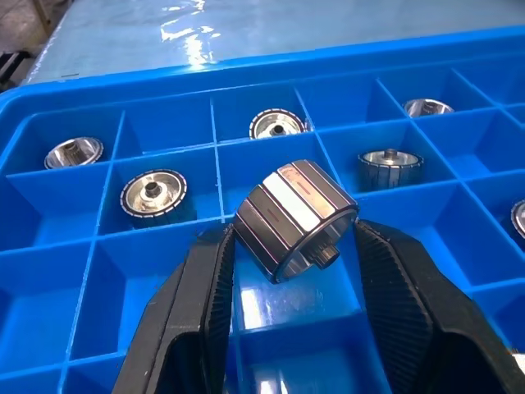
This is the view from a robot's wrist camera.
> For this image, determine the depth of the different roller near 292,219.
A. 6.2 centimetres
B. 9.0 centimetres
B
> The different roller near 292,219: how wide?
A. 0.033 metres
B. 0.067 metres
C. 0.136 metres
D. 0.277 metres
A
